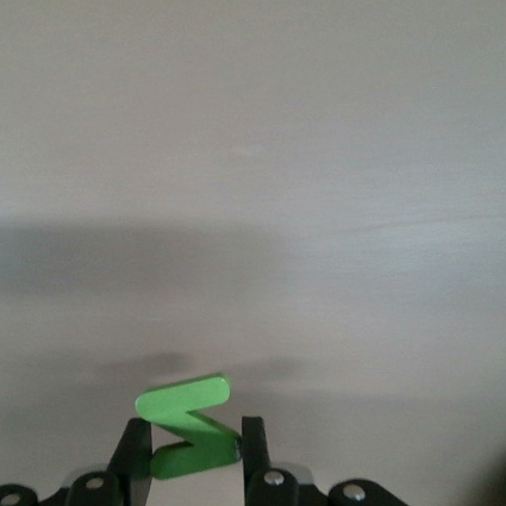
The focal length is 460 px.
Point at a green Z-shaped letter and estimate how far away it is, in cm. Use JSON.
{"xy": [187, 430], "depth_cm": 14.4}
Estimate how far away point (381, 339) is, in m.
0.194
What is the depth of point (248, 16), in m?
0.187
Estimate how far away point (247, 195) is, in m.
0.190
